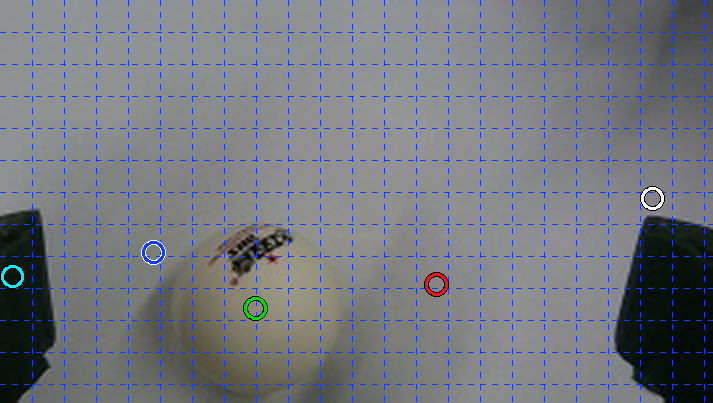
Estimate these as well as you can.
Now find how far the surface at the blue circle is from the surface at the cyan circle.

8.4 centimetres

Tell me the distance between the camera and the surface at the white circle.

20.3 centimetres

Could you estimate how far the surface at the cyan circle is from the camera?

7.2 centimetres

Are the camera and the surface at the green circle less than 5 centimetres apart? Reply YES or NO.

NO

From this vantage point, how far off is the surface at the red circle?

17.2 centimetres

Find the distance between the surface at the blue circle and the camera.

15.6 centimetres

